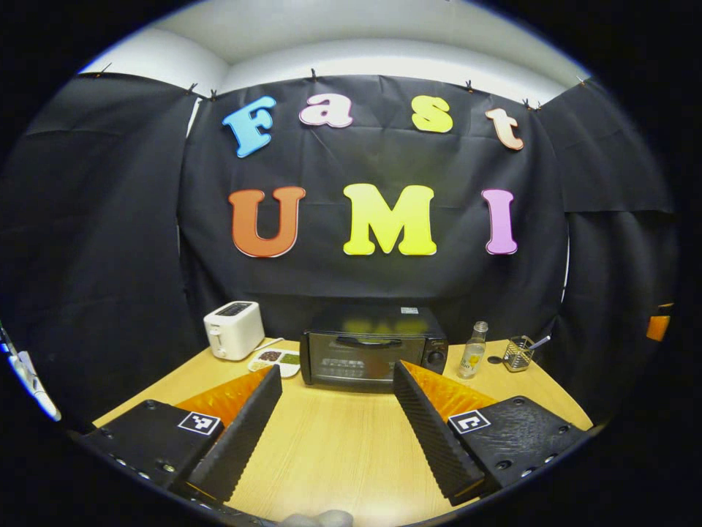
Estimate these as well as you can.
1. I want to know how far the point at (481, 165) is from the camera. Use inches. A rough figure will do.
Roughly 30 inches.
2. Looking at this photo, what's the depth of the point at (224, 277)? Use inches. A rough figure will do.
Roughly 33 inches.
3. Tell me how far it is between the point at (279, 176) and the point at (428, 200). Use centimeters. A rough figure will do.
Roughly 58 centimeters.
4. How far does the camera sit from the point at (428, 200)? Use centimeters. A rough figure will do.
Roughly 82 centimeters.
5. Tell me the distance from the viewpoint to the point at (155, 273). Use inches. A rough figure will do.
Roughly 26 inches.
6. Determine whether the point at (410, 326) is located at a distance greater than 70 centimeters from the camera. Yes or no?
No.
